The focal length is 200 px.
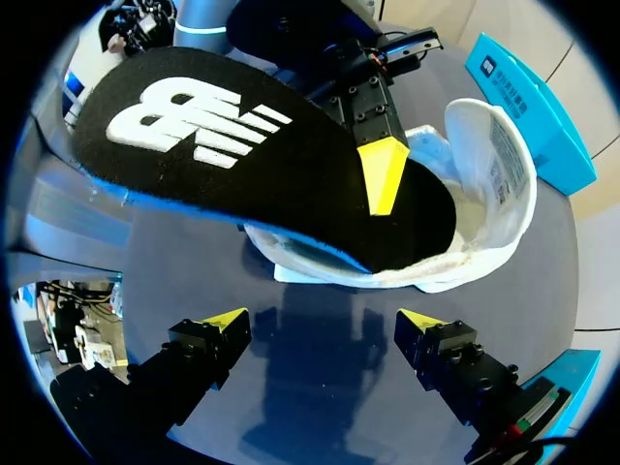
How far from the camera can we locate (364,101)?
0.092 meters

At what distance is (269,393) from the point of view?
0.549 ft

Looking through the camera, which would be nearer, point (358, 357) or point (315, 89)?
point (315, 89)

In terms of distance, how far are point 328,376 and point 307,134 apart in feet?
0.682

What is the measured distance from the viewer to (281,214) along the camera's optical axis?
0.207 feet

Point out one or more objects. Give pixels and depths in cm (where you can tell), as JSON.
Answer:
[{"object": "shoe", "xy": [489, 184]}, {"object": "insole", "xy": [232, 145], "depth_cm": 5.0}]

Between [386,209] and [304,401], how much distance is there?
0.679 feet

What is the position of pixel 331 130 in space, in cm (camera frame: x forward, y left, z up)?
(7.9, -0.4, 4.6)

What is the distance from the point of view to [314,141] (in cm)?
7.2

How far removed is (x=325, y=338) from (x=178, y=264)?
18.7 cm

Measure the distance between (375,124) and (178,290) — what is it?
0.250m

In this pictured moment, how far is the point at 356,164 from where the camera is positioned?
3.59 inches

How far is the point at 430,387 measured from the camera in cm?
5.7

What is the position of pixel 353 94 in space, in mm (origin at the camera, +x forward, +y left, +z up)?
(97, -17, 84)

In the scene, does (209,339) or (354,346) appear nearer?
(209,339)

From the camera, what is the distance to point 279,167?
6.2cm

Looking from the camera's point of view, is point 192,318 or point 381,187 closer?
point 381,187

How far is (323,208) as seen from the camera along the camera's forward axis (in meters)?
0.076
